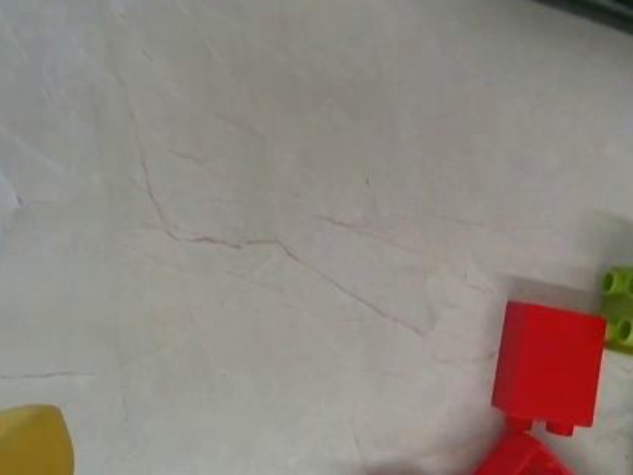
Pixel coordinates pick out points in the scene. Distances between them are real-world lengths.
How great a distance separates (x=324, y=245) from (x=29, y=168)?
9.8cm

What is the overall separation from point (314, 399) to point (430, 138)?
0.10m

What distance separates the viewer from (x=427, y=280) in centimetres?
21.2

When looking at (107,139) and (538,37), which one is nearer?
(107,139)

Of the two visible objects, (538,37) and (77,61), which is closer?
(77,61)

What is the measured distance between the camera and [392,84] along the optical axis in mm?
214

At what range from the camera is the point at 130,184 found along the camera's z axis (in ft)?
0.66

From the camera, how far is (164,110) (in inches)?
8.02

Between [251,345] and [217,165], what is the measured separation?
0.06 metres

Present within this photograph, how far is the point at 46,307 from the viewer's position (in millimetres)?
197

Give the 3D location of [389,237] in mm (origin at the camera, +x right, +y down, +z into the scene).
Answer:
(26, 0, 211)

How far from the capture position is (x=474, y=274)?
8.44 inches

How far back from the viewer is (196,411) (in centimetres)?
20.1

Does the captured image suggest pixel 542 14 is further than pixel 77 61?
Yes

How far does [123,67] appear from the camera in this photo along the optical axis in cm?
20.3

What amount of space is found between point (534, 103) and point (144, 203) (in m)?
0.15

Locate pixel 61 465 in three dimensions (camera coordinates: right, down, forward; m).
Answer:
(-0.039, 0.035, 0.097)

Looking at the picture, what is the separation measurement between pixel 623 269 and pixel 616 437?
6.3cm

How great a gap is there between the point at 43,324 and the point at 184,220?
54 mm

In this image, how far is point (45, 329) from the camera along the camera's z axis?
197 mm

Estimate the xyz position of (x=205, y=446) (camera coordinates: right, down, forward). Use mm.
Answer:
(-36, 68, 201)
